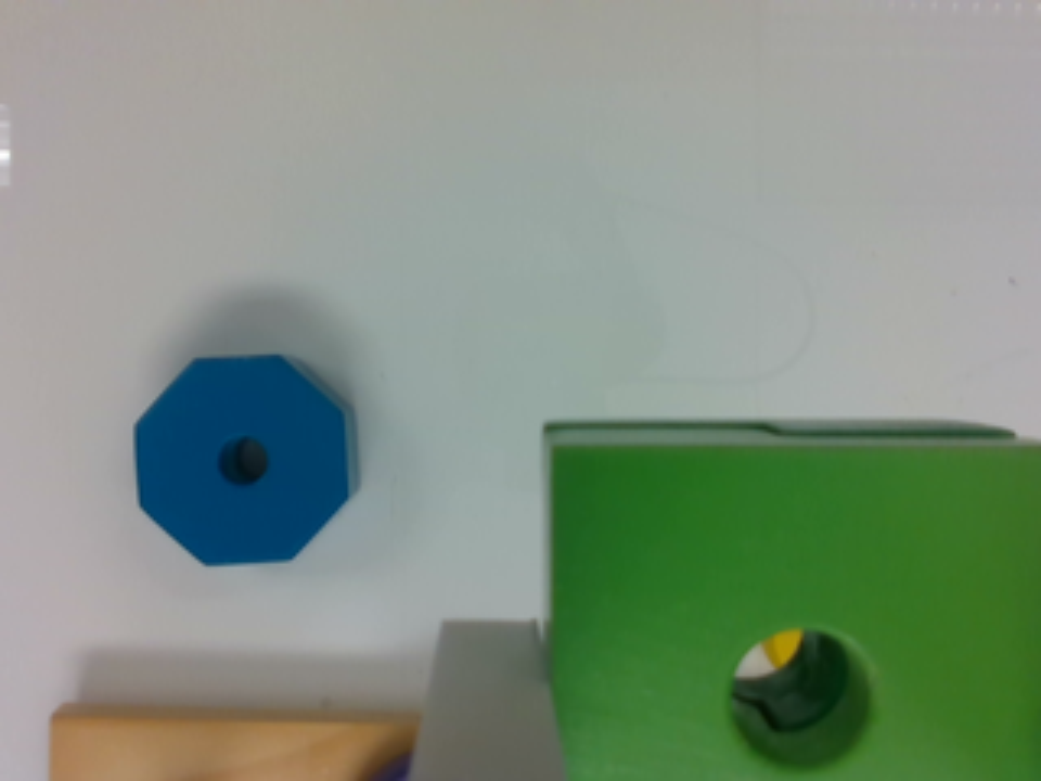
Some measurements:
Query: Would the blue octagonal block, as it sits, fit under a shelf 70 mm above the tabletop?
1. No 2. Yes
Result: 2
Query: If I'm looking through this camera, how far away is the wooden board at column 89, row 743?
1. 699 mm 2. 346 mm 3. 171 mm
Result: 2
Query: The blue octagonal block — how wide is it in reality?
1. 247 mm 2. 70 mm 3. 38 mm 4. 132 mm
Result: 2
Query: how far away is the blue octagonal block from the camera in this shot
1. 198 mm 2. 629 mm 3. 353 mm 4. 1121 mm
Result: 3
